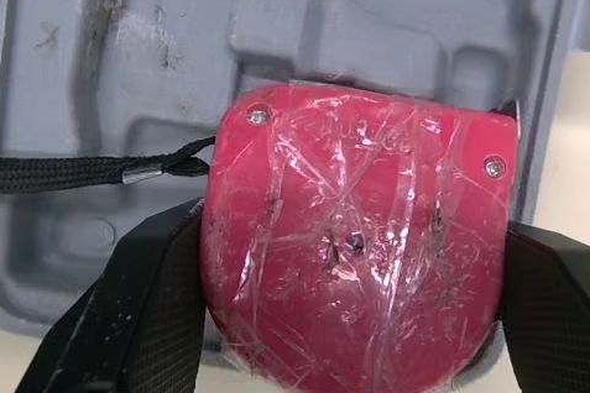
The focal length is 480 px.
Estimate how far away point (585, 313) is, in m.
0.066
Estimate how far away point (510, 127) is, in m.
0.094
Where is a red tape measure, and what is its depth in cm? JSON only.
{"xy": [353, 272], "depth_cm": 8.3}
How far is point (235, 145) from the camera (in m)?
0.088
